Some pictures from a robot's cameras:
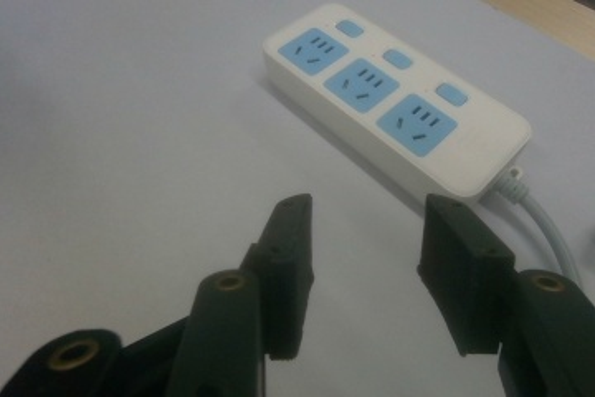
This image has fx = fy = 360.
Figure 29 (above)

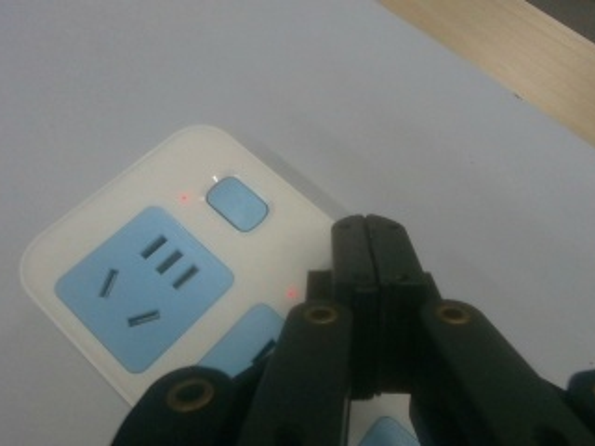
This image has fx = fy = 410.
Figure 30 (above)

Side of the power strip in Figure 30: left.
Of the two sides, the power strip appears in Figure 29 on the right.
